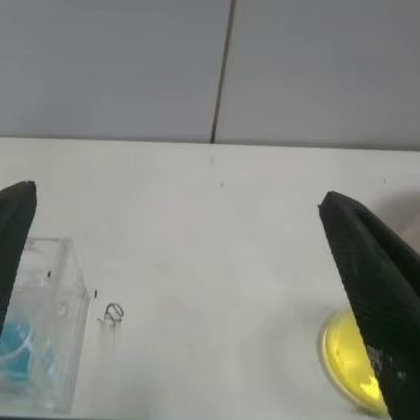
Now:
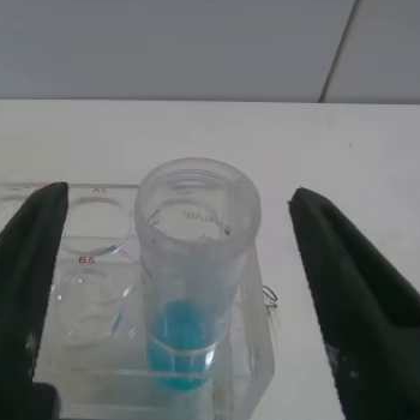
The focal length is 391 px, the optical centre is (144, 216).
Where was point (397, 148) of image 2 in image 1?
[261, 186]
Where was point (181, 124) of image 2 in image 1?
[90, 160]
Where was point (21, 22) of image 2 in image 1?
out of view
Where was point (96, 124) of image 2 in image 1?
[20, 158]
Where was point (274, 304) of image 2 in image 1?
[119, 319]
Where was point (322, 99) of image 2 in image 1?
[212, 139]
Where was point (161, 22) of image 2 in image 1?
[67, 79]
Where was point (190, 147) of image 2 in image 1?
[91, 182]
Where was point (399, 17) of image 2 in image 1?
[259, 80]
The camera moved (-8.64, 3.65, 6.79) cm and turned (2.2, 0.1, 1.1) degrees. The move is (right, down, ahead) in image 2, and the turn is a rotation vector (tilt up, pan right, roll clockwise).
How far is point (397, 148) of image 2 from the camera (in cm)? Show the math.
Match in image 1: (261, 186)
Lens distortion: small
Without the rotation = (261, 186) rotated by (-2.2, -0.1, -1.1) degrees = (260, 199)
Parallax in x = 260 - 397 = -137 px
Pixels from centre = 260 - 144 = 116 px
Depth = (focal length · move right - pixels from centre · move ahead) / parallax = (391 · (-8.64) - 116 · 6.79) / (-137) = (-3378.24 - 787.64) / (-137) = -4165.88 / (-137) = 30.4 cm
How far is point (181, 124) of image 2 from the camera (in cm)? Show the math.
Match in image 1: (90, 160)
Lens distortion: small
Without the rotation = (90, 160) rotated by (-2.2, -0.1, -1.1) degrees = (89, 176)
Parallax in x = 89 - 181 = -92 px
Pixels from centre = 89 - 144 = -55 px
Depth = (focal length · move right - pixels from centre · move ahead) / parallax = (391 · (-8.64) - (-55) · 6.79) / (-92) = (-3378.24 - (-373.45)) / (-92) = -3004.79 / (-92) = 32.7 cm
